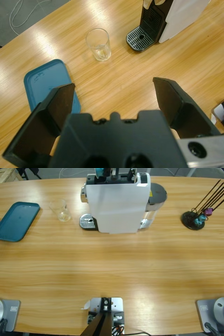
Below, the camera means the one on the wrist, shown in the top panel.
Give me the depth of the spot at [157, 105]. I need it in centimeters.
33.8 centimeters
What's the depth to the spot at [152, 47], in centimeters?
38.0 centimeters
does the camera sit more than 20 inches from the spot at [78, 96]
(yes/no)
no
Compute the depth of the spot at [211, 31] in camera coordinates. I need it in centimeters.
37.0 centimeters
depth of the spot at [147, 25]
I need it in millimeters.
337 millimeters
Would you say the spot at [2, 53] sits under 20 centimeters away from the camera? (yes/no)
no
